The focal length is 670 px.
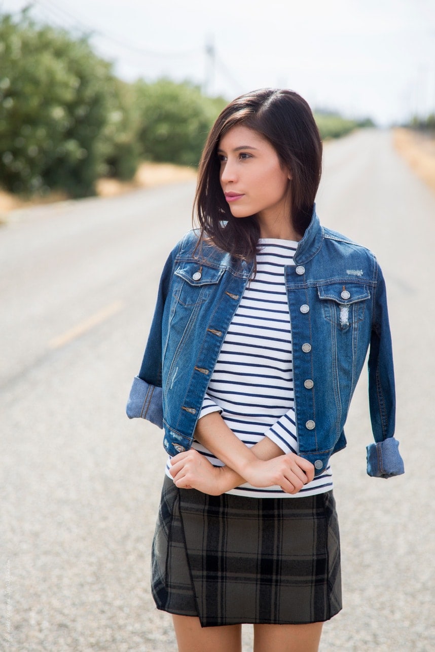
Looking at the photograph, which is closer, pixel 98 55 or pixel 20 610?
pixel 20 610

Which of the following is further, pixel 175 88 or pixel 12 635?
pixel 175 88

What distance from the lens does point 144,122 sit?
29859 millimetres

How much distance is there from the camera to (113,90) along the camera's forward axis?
20.9 metres

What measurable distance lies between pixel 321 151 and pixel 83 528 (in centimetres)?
233

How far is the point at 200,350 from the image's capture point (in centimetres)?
165

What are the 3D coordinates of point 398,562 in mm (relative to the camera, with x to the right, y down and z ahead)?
(831, 1083, 3059)

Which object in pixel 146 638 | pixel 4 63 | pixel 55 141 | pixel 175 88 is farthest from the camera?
pixel 175 88

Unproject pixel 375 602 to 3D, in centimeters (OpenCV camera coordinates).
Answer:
(66, 115, 277)

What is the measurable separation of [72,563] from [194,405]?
5.65ft

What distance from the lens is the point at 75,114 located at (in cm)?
1872

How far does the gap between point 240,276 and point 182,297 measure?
16 cm

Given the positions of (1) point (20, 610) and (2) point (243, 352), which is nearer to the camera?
(2) point (243, 352)

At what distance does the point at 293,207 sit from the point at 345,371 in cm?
45

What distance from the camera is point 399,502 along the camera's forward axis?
143 inches

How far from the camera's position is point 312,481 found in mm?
1715

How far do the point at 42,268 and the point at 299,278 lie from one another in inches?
331

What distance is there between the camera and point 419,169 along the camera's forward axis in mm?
31484

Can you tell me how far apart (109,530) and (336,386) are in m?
2.00

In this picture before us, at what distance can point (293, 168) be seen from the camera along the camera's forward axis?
5.46 feet

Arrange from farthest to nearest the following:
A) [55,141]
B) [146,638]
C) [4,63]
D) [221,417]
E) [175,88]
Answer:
[175,88], [55,141], [4,63], [146,638], [221,417]

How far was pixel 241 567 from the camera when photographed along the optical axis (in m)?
1.71

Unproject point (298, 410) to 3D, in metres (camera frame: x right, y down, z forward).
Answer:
(0.20, 0.20, 1.61)
